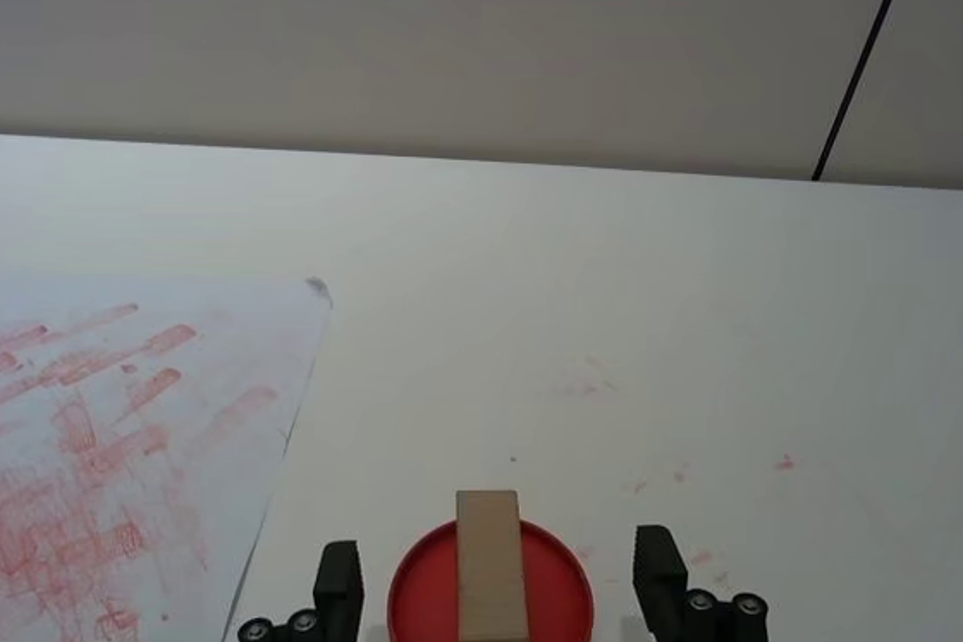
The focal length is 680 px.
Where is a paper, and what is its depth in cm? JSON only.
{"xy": [85, 484], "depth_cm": 25.1}
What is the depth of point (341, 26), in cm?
37.2
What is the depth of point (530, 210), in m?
0.373
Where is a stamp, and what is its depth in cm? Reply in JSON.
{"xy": [490, 582], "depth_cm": 19.4}
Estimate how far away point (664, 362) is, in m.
0.303
